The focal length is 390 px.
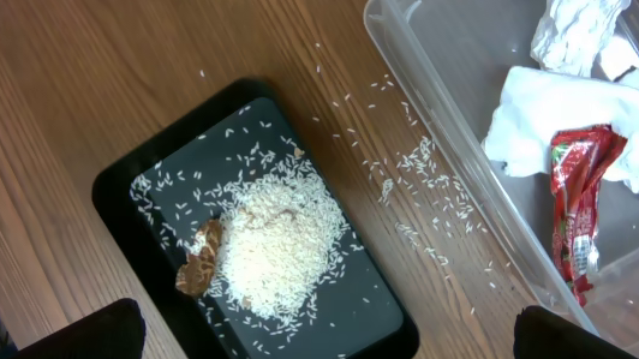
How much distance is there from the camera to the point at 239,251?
36.5 centimetres

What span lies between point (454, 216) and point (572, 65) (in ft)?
0.503

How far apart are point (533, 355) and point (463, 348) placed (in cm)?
29.9

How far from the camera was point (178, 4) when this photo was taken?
0.362 meters

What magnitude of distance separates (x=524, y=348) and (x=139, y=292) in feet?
1.235

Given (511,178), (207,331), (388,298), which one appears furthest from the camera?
(207,331)

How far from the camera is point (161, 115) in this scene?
14.59 inches

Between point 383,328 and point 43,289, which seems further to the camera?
point 43,289

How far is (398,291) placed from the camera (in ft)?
1.157

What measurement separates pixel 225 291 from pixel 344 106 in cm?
20.6

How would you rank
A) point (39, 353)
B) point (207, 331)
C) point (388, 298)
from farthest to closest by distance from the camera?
point (207, 331), point (388, 298), point (39, 353)

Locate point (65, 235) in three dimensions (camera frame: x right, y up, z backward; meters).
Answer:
(-0.251, -0.056, -0.391)

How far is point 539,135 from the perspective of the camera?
30.2 centimetres

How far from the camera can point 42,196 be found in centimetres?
39.2

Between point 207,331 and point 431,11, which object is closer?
point 431,11

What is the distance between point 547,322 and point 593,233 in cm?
27.5

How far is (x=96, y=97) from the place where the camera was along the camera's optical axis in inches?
14.88

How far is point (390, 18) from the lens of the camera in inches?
13.01

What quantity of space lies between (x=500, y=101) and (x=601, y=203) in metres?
0.132

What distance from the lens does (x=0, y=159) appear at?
0.395m

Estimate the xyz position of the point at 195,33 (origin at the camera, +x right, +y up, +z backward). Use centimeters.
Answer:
(-11.4, 13.4, -36.2)

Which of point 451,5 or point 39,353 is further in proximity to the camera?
point 451,5

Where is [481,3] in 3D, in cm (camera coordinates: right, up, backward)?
(13.8, 15.1, -32.8)
